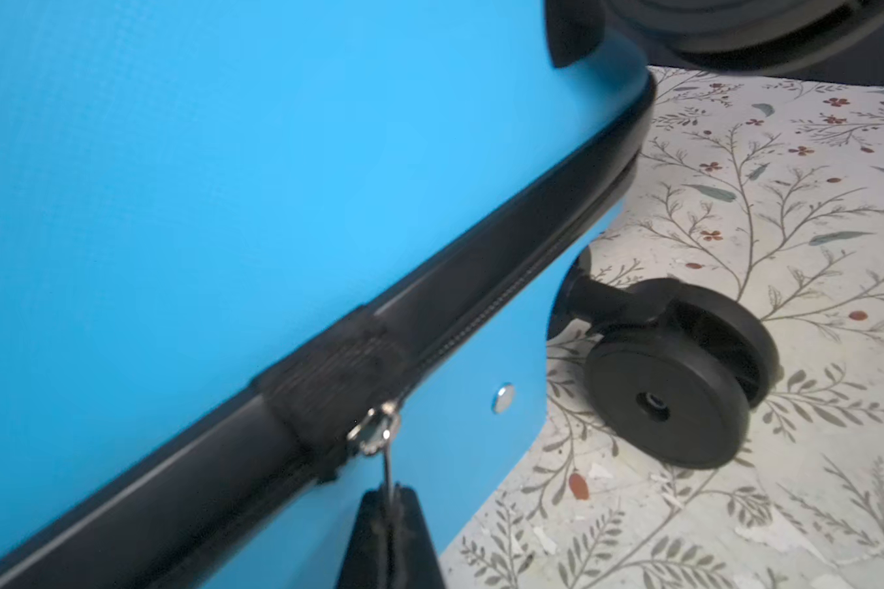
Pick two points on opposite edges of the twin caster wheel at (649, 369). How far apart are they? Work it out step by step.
True span: about 6.5 cm
Edge pixels: (617, 434), (692, 285)
Span in pixels = sqrt((692 - 617)^2 + (434 - 285)^2) = 167 px
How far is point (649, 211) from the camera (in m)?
0.31
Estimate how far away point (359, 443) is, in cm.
8.1
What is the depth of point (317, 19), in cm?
6.8
